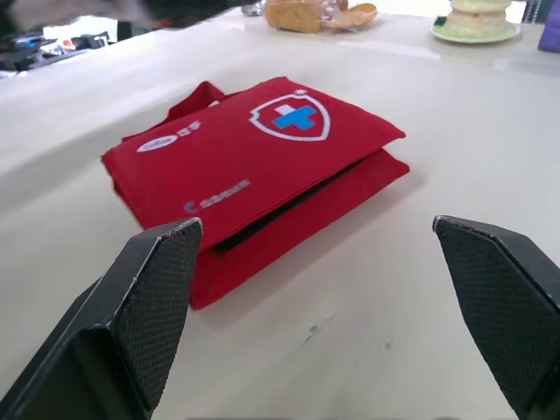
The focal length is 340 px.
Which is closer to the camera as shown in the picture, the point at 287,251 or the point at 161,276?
the point at 161,276

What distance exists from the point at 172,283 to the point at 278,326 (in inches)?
4.55

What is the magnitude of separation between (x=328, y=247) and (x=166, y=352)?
0.16 metres

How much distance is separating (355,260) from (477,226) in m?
0.13

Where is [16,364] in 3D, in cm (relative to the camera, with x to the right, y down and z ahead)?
(-14.9, 8.8, 18.7)

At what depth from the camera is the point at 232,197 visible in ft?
0.68

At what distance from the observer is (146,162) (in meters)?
0.24

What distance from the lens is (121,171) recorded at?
0.796ft

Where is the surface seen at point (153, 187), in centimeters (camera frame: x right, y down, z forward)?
(-8.4, -1.3, 22.1)

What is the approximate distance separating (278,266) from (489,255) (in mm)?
148

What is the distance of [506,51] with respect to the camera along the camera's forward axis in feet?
1.44

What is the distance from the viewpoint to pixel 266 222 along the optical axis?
20.7cm

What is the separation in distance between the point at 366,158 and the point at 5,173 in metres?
0.37

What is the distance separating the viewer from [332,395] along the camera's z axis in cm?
15.0

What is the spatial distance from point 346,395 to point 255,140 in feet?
0.55

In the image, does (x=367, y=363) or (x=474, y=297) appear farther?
(x=367, y=363)

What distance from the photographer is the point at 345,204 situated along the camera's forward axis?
226 mm

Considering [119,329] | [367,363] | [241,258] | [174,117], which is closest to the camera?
[119,329]

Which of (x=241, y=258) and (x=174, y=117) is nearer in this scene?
(x=241, y=258)

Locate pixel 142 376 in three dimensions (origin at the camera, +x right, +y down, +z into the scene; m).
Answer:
(-0.026, 0.032, 0.063)

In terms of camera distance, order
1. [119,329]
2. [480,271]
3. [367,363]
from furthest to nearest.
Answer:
[367,363] → [480,271] → [119,329]

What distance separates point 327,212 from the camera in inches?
8.69

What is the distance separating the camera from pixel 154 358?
0.221ft
